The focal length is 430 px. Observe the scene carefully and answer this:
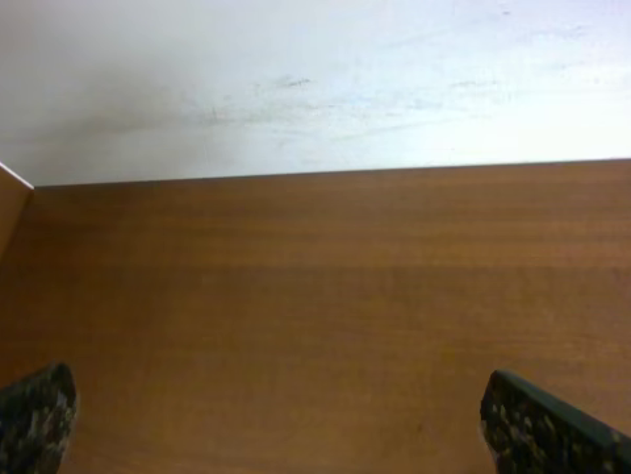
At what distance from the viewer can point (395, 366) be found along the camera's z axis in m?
0.490

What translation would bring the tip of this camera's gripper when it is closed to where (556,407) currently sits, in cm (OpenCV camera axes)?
(4.9, -0.5, -1.9)

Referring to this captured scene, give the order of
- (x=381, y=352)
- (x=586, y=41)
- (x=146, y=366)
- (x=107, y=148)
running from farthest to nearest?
(x=107, y=148), (x=146, y=366), (x=381, y=352), (x=586, y=41)

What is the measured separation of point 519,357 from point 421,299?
4.69 inches

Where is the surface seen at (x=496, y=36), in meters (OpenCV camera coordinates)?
(0.173, -0.192, 0.419)

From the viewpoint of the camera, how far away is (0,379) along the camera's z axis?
0.568m

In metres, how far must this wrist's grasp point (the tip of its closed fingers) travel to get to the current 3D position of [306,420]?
0.421

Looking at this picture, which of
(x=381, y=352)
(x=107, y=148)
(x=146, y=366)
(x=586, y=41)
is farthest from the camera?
(x=107, y=148)

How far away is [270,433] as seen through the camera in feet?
1.568

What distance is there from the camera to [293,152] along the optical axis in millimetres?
602

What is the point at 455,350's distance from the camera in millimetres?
487

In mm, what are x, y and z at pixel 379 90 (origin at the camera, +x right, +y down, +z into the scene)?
(71, -166, 489)

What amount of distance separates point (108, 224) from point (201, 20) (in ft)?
1.257

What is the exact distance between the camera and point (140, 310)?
22.89 inches

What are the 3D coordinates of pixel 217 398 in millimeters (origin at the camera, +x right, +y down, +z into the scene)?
(-118, 194, 506)

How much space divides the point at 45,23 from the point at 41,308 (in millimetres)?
400

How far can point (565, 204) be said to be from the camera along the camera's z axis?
1.797 feet

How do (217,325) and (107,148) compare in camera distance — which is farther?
(107,148)

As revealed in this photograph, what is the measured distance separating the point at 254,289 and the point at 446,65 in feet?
1.144

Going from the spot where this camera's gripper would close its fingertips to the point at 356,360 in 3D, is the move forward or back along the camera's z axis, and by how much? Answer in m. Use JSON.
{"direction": "forward", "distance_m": 0.406}

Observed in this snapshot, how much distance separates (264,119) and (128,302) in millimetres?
320

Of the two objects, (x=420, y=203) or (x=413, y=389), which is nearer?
(x=413, y=389)

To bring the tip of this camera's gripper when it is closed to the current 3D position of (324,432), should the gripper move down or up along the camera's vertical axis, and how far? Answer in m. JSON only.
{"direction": "down", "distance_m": 0.181}

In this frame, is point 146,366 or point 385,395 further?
point 146,366

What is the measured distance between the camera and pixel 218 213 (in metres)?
0.635

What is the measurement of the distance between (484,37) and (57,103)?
0.520 meters

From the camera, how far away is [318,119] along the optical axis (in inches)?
21.16
